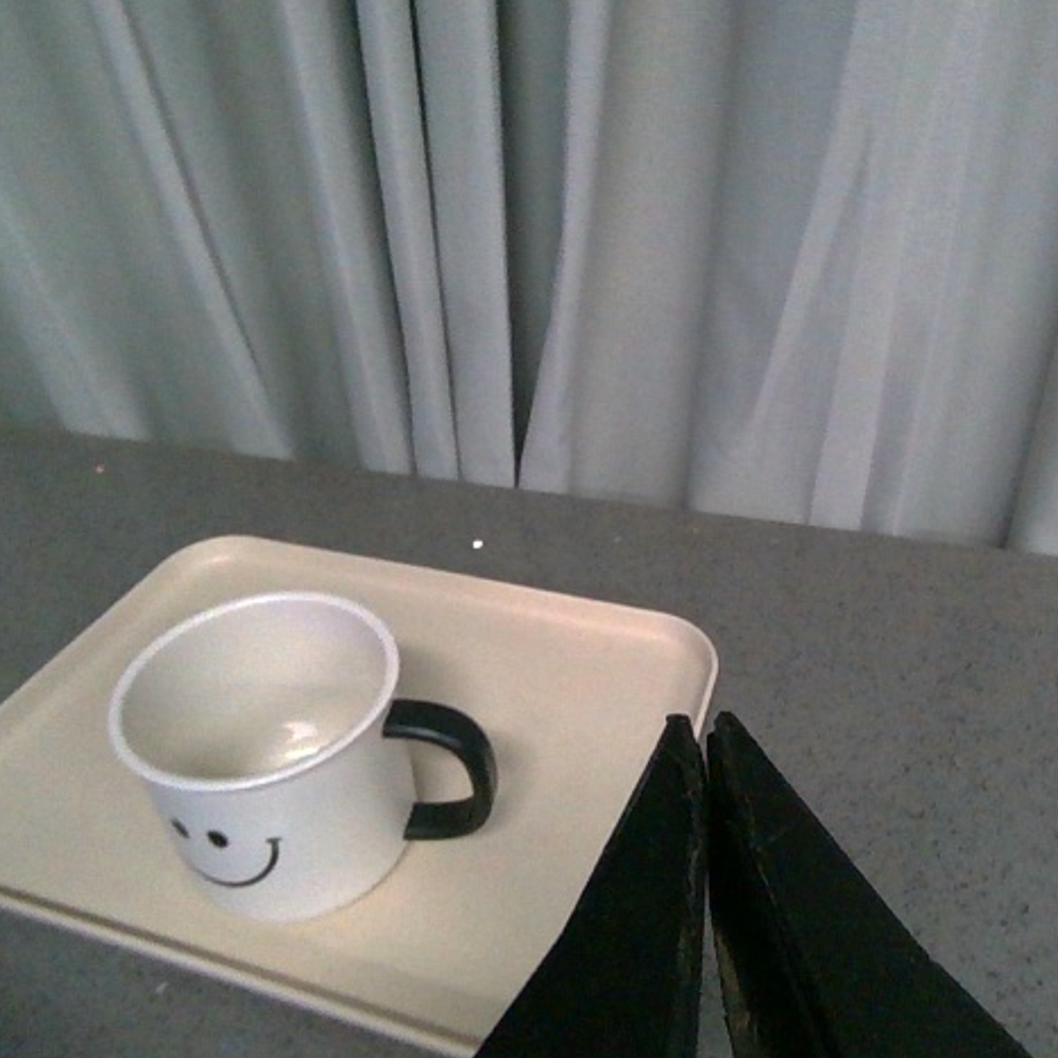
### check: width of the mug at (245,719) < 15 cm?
Yes.

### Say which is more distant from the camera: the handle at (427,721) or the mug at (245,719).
mug

